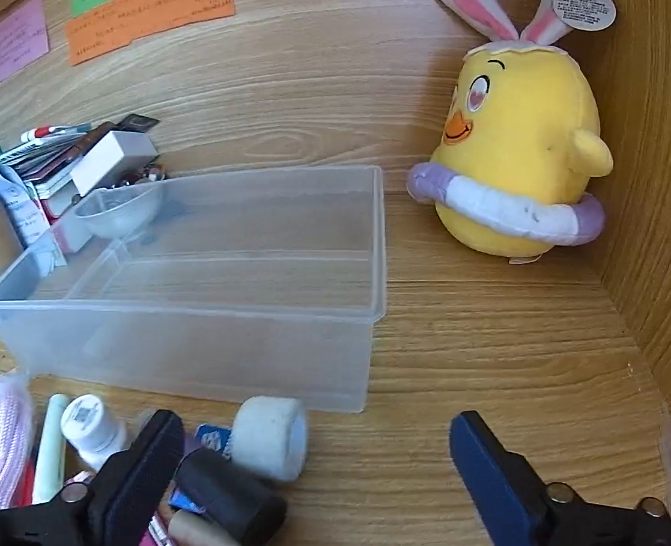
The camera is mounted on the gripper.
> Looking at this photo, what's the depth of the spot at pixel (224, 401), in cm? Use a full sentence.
Measured from the camera, the spot at pixel (224, 401) is 19.5 cm away.
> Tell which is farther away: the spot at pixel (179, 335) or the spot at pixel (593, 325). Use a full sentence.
From the camera's viewpoint, the farther of the spot at pixel (179, 335) and the spot at pixel (593, 325) is the spot at pixel (593, 325).
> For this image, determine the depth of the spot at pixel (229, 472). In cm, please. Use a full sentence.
From the lens, the spot at pixel (229, 472) is about 12.7 cm away.
